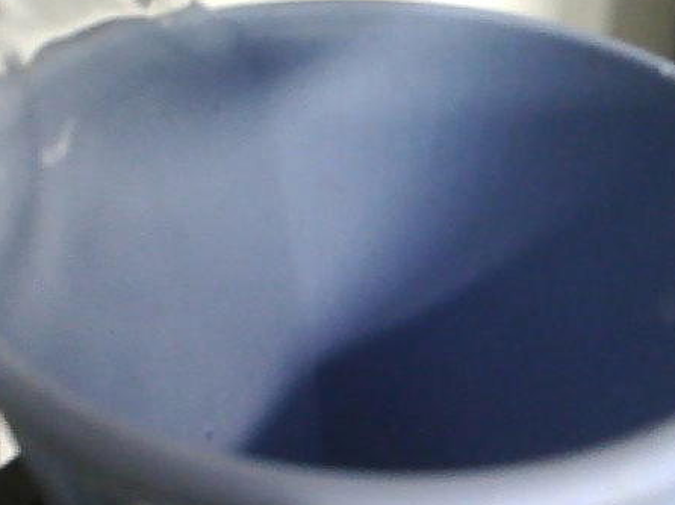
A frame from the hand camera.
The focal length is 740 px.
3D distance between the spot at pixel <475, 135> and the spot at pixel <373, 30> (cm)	2
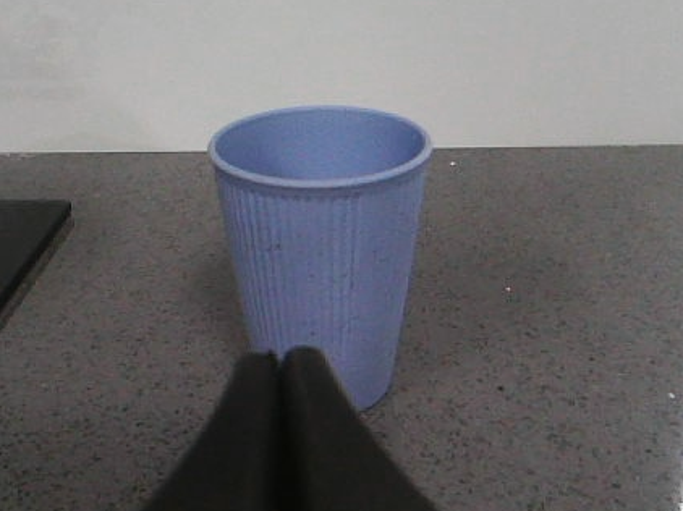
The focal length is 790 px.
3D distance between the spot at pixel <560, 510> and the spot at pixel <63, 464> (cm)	17
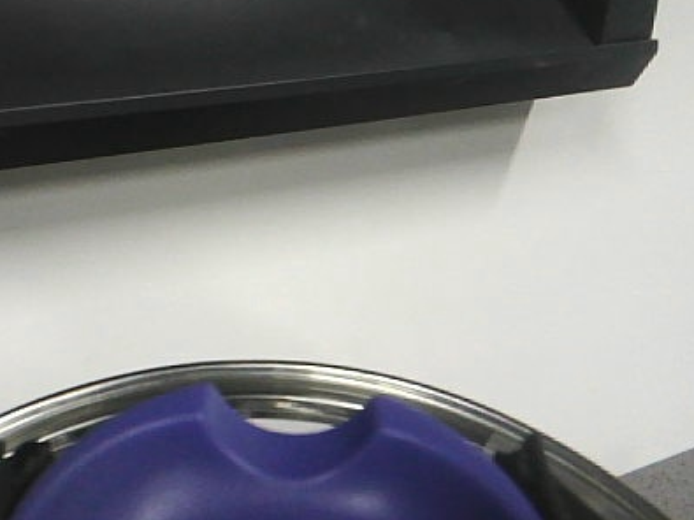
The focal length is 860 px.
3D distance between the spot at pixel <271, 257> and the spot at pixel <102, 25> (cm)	16
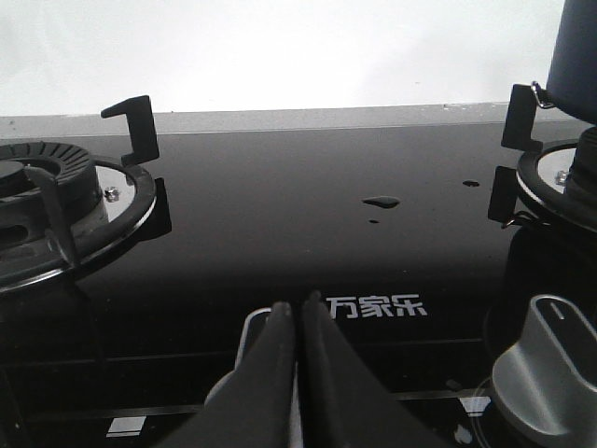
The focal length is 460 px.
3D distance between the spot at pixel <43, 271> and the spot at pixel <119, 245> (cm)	4
